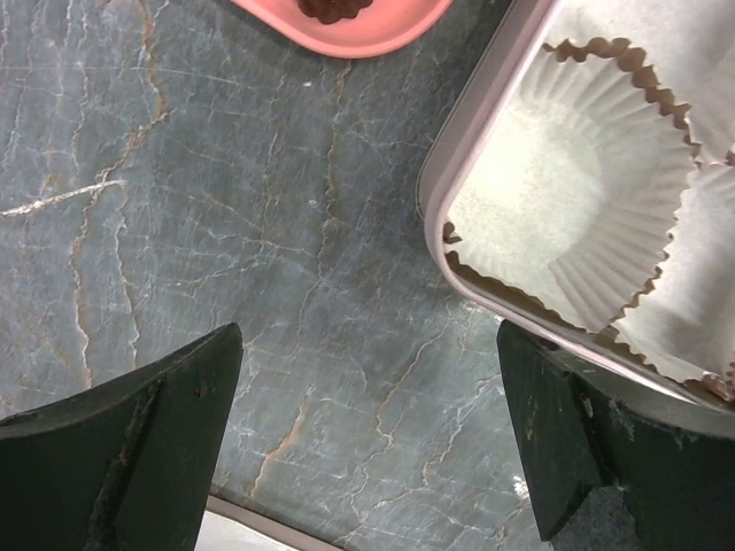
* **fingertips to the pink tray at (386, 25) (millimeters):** 96
